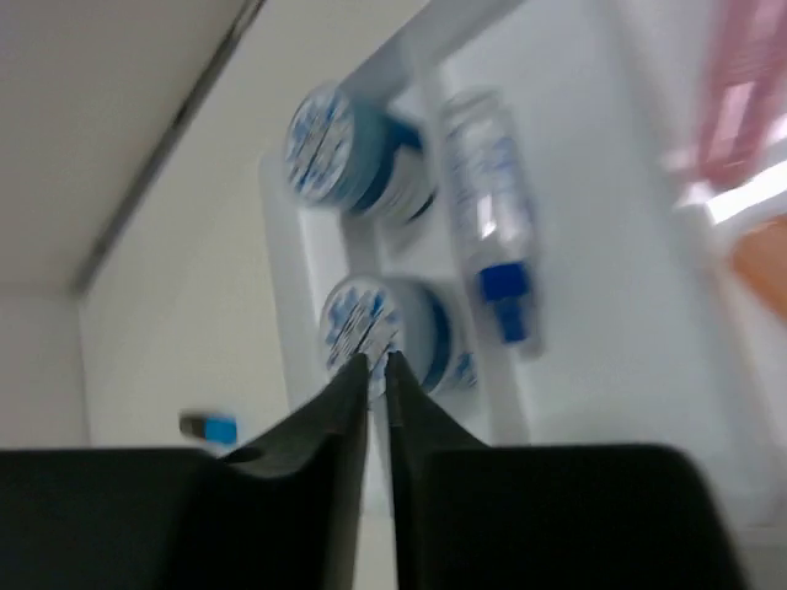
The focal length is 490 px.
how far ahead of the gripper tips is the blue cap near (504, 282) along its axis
0.078m
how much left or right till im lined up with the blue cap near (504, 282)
Right by 0.059m
